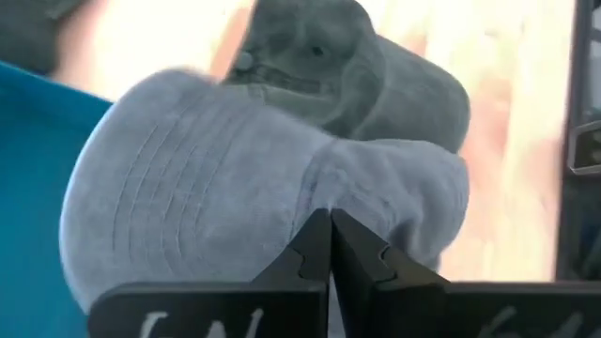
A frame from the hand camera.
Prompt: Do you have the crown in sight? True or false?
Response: True

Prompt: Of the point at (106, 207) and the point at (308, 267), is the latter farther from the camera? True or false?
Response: False

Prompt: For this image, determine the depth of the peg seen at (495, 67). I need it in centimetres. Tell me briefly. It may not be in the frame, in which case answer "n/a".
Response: n/a

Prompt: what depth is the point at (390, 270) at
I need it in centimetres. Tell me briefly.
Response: It's about 6.3 cm away.

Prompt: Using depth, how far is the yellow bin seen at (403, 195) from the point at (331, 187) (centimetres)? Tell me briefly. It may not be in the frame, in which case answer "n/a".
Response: n/a

